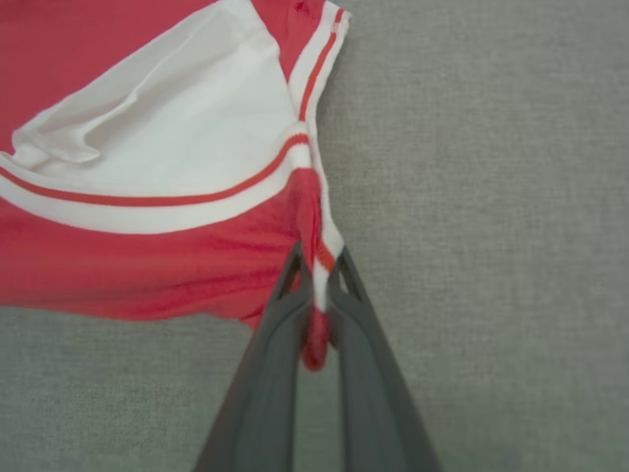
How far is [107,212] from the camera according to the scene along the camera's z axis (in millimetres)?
154

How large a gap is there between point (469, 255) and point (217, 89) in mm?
142

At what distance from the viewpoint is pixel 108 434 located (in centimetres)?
14.2

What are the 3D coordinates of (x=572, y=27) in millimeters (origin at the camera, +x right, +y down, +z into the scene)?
(139, -113, 168)

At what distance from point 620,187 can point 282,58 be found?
17.1 cm

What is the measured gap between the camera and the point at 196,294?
0.144 meters

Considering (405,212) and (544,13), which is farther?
(544,13)

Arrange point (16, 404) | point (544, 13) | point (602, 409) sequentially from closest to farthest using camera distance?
point (602, 409) → point (16, 404) → point (544, 13)

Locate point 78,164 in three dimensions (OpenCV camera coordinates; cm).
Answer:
(-11.5, -3.5, 16.1)

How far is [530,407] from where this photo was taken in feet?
0.422

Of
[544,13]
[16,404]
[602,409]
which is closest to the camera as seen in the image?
[602,409]

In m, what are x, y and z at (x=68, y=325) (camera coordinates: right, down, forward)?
(-0.113, 0.041, 0.152)

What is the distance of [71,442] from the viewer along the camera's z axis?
143 mm

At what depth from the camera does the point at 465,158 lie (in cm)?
15.2

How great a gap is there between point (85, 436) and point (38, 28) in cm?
22.6

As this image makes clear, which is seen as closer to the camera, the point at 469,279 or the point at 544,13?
the point at 469,279

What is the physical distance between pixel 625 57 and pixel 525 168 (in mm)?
91

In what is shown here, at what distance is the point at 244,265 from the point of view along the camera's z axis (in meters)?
0.140

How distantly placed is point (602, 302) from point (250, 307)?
149 millimetres

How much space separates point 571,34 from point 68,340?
0.968 ft

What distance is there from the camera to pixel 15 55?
18.7cm

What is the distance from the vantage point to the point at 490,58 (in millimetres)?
166

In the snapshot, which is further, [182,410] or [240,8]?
[240,8]
